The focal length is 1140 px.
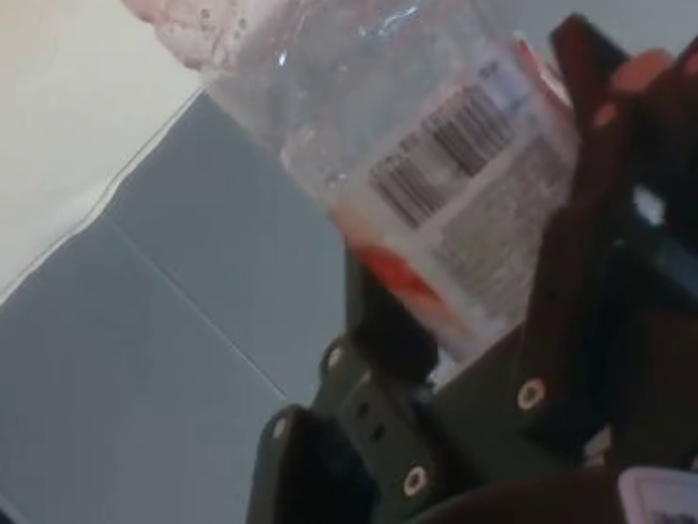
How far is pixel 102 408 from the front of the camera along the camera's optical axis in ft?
4.783

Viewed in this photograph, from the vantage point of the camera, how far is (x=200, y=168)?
1356mm

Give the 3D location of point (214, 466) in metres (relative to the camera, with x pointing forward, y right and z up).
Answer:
(1.447, -0.171, -0.260)

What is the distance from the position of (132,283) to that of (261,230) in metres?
0.180

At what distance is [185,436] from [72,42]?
1.065m

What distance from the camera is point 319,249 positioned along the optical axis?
1352 mm

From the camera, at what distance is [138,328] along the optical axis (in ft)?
4.666

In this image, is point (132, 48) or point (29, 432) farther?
point (29, 432)

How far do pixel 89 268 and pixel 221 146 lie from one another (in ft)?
0.767

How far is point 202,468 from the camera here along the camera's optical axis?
1450 mm

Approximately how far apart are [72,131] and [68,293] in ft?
3.032

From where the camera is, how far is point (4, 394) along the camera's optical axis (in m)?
1.482

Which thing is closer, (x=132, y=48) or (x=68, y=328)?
(x=132, y=48)

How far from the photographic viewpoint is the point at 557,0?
48.57 inches

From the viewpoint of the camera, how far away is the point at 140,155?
72.0 cm

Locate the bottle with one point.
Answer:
[312,10]

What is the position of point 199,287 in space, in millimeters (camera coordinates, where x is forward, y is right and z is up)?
(1393, -182, -31)
